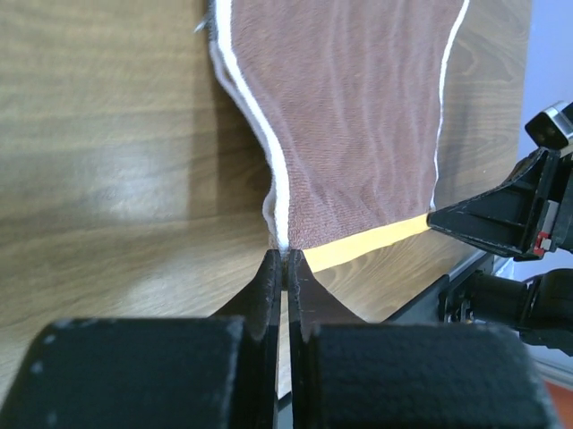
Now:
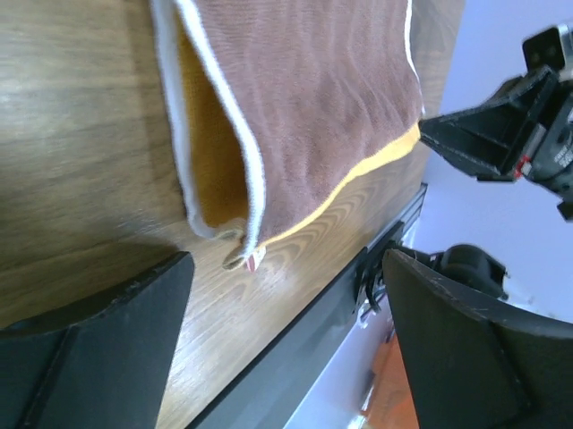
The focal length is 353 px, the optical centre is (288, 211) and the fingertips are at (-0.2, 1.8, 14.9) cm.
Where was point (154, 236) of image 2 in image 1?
[236, 219]
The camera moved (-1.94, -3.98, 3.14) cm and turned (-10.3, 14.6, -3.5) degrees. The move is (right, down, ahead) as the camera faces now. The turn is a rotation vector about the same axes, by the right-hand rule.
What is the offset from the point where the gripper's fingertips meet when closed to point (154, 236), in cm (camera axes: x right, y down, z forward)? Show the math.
Match in image 1: (236, 219)
Lens distortion: small
Without the rotation = (236, 219) rotated by (10.3, -14.6, 3.5) degrees = (138, 146)
Disparity in y = 146 - 236 = -90 px
Pixels from centre = 146 - 211 = -65 px
Depth = (focal length * move down - pixels from centre * move ahead) / disparity = (353 * (-3.98) - (-65) * 3.14) / (-90) = (-1404.94 - (-204.1)) / (-90) = -1200.84 / (-90) = 13.3 cm
Right of the camera = (x - centre x) * depth / focal length = (154 - 288) * 13.3 / 353 = -5.0 cm
Down from the camera = (y - centre y) * depth / focal length = (236 - 211) * 13.3 / 353 = 0.9 cm
From the fingertips = (right, down, depth) - fingertips = (-5.0, 0.9, 13.3) - (-0.2, 1.8, 14.9) = (-4.8, -0.9, -1.6) cm
Between the fingers? no
